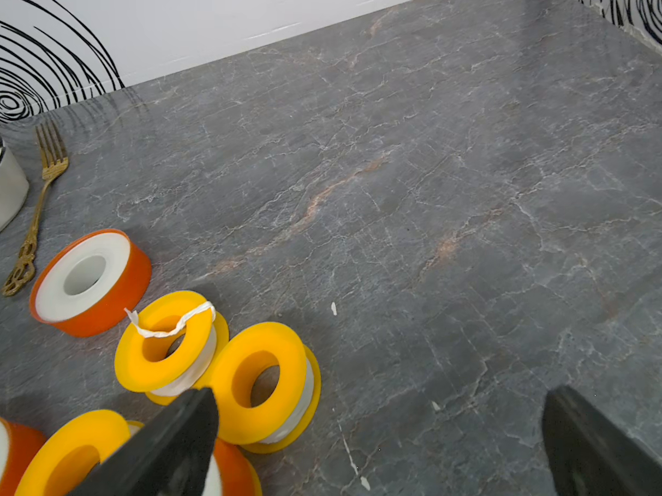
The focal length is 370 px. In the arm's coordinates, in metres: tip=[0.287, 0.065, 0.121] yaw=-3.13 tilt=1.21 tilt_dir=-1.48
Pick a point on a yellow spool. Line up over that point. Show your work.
Yellow spool: pixel (263, 428)
Spot straight below the gripper: (429, 476)
Gap right in the picture ≈ -0.077 m
Gap up in the picture ≈ 0.016 m
Picture right, in the arm's axes = (cos(yaw), sin(yaw)) = (cos(-3.13), sin(-3.13)) = (-1.000, -0.012)
Picture up, in the arm's axes = (-sin(yaw), cos(yaw)) = (0.012, -1.000)
Move = gap right × picture right + gap up × picture up = -0.077 × (-1.000, -0.012) + 0.016 × (0.012, -1.000) = (0.077, -0.015) m
Target = tip + move = (0.287, 0.065) + (0.077, -0.015) = (0.364, 0.050) m
Distance to move = √(0.077² + (-0.015)²) = 0.078 m
Already lined up (within 0.02 m)? 0.078 ≥ 0.02, so no
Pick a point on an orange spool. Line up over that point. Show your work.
Orange spool: pixel (81, 299)
Spot straight below the gripper: (429, 476)
Gap right in the picture ≈ -0.227 m
Gap up in the picture ≈ 0.093 m
Picture right, in the arm's axes = (cos(yaw), sin(yaw)) = (cos(-3.13), sin(-3.13)) = (-1.000, -0.012)
Picture up, in the arm's axes = (-sin(yaw), cos(yaw)) = (0.012, -1.000)
Move = gap right × picture right + gap up × picture up = -0.227 × (-1.000, -0.012) + 0.093 × (0.012, -1.000) = (0.228, -0.090) m
Target = tip + move = (0.287, 0.065) + (0.228, -0.090) = (0.515, -0.025) m
Distance to move = √(0.228² + (-0.090)²) = 0.245 m
Already lined up (within 0.02 m)? 0.245 ≥ 0.02, so no
